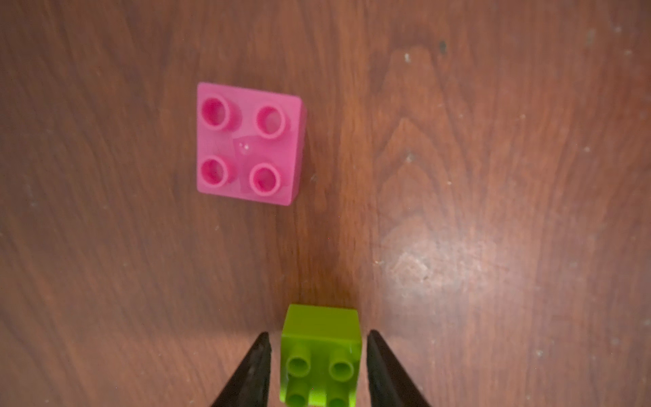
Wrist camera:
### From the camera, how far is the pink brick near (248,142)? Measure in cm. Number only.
7.0

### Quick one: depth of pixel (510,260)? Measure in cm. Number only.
9.8

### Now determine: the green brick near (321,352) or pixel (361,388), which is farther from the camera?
pixel (361,388)

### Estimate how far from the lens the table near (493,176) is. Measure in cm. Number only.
9.0

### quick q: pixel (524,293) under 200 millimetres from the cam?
yep

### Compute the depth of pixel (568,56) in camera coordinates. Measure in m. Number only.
0.080

